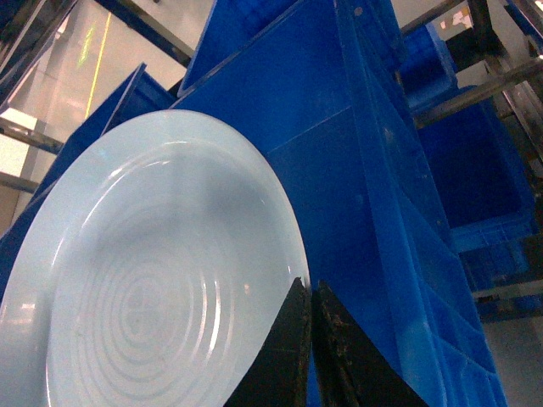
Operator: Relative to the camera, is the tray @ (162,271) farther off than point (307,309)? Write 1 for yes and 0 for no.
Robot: 1
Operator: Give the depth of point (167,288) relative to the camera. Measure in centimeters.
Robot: 15.9
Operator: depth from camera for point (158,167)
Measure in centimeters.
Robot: 17.2
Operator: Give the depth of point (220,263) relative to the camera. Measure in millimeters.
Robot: 146
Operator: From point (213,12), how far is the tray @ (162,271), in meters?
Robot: 0.728
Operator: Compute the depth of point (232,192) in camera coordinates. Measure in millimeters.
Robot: 146
